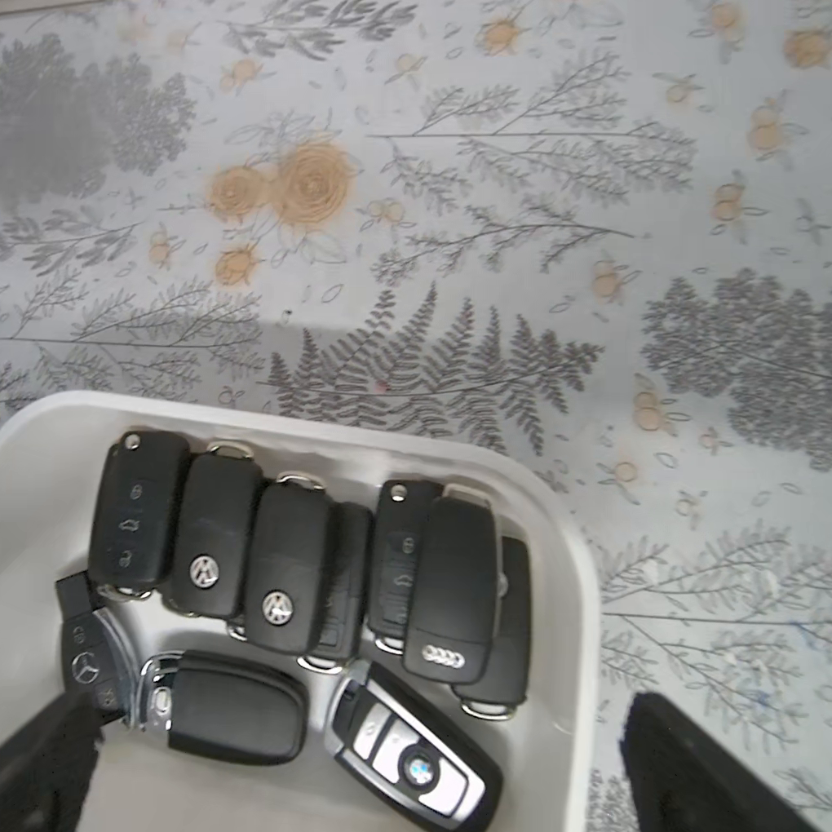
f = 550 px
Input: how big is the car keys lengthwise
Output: 8.1 centimeters
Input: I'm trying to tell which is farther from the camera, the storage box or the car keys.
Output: the car keys
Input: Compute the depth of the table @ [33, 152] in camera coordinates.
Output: 32.4 centimeters
